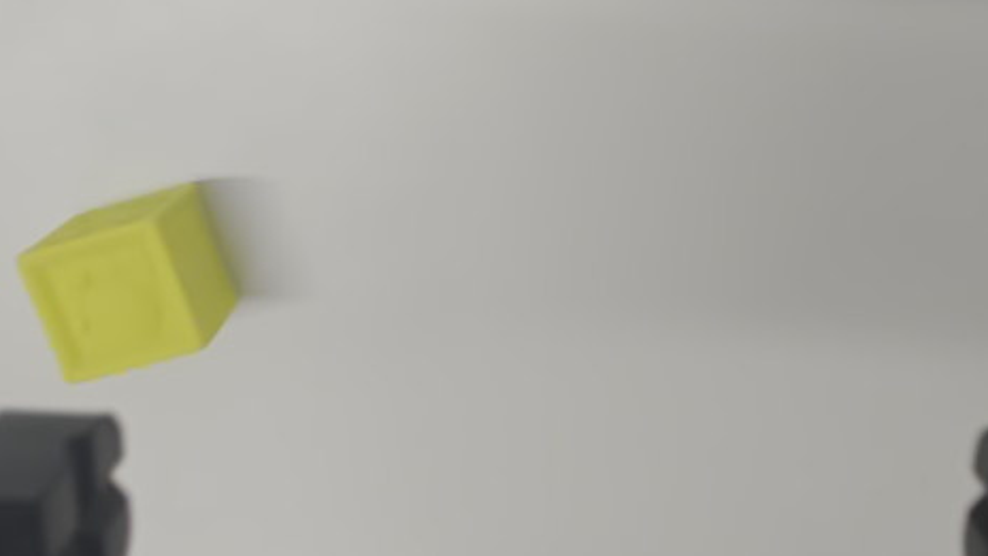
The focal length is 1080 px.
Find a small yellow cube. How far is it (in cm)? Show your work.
Location: (130, 282)
Opposite edges: (102, 210), (156, 361)
Size in the image = sqrt((156 - 102)**2 + (361 - 210)**2) = 160 px
Actual size ~ 6.3 cm
Distance from the camera = focal length * actual size / size in the image = 1080 * 6.3 / 160 = 42.5 cm
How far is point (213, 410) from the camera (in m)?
0.471
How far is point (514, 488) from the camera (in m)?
0.484
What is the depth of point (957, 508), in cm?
49.1
